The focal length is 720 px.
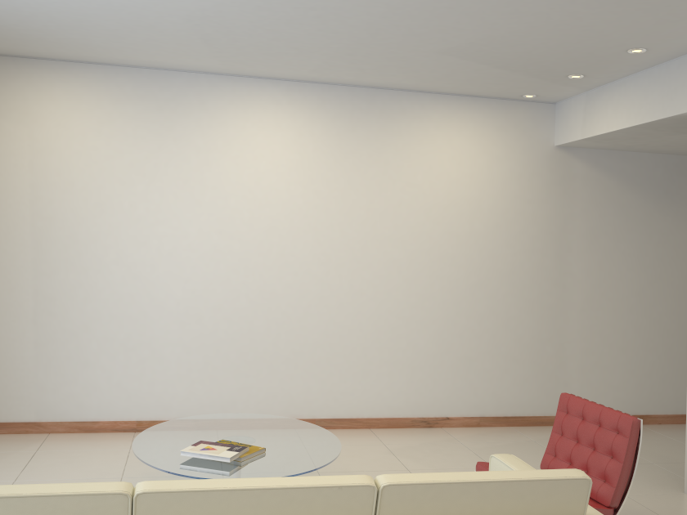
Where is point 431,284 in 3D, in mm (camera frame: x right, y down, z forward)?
(837, 259, 6910)

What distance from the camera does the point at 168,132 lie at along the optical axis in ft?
20.9

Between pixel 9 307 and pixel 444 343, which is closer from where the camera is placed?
pixel 9 307

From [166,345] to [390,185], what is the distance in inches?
98.5

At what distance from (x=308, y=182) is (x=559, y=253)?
2.60 metres

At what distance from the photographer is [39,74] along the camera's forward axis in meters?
6.14

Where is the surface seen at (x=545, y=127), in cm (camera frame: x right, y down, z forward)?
(200, -129, 711)

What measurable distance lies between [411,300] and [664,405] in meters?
2.91

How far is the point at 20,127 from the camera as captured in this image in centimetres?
612

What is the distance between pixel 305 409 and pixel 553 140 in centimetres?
355

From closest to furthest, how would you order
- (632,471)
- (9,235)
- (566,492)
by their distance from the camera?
(566,492)
(632,471)
(9,235)

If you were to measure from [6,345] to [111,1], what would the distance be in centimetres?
316

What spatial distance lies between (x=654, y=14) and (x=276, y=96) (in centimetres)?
334

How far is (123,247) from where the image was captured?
6323 millimetres

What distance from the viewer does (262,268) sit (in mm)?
6576

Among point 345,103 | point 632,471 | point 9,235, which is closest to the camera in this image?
point 632,471

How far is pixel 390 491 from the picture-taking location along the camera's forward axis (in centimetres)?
244

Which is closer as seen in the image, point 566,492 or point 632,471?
point 566,492

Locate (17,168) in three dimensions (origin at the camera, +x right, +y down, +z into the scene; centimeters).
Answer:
(-277, -75, 613)

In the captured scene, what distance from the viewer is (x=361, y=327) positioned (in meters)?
6.78

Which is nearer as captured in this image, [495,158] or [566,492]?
[566,492]

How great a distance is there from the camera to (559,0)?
4.21m

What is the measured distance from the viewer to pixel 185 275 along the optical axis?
6437 millimetres
